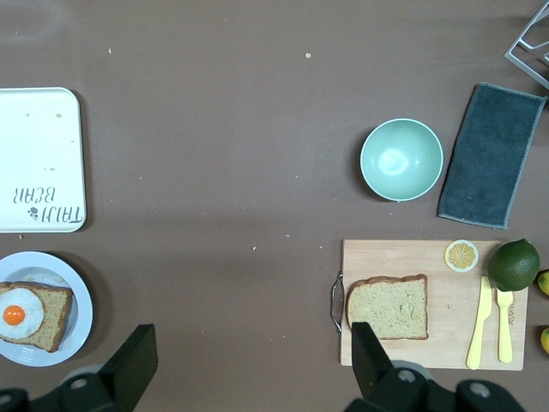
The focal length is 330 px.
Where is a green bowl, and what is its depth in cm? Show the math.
Pixel: (401, 154)
Edges: (360, 159), (443, 159)
Size in the image = 443 - 360 = 83 px
Actual size: about 13.1 cm
Distance from the camera = focal length * actual size / size in the image = 330 * 13.1 / 83 = 52.1 cm
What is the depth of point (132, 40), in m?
0.59
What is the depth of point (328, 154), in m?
0.60
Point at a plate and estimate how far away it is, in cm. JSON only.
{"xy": [23, 266], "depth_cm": 61.3}
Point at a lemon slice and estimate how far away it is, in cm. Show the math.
Pixel: (461, 253)
Edges: (444, 255), (478, 255)
Size in the image = 478 - 444 = 34 px
Actual size: about 5.9 cm
Distance from the camera = focal length * actual size / size in the image = 330 * 5.9 / 34 = 57.3 cm
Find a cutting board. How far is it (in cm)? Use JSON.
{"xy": [455, 292], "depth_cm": 59.2}
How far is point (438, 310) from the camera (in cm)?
59.7
